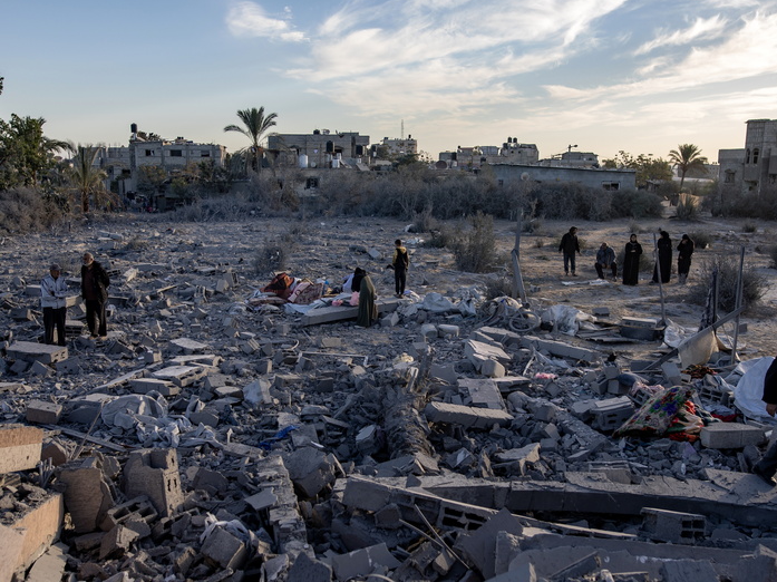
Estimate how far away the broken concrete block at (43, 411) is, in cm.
560.0
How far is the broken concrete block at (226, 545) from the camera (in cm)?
358.2
